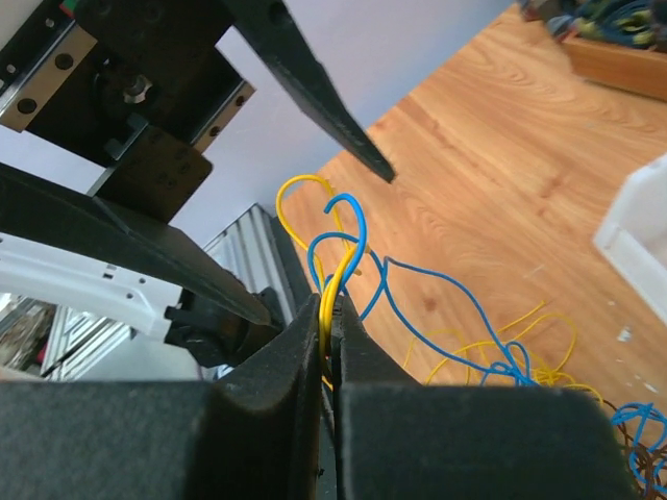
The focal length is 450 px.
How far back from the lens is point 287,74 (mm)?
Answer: roughly 174 mm
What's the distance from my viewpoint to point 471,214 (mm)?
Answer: roughly 484 mm
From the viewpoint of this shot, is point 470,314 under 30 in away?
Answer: yes
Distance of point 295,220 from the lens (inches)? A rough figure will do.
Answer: roughly 27 in
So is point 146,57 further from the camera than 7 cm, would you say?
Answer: yes
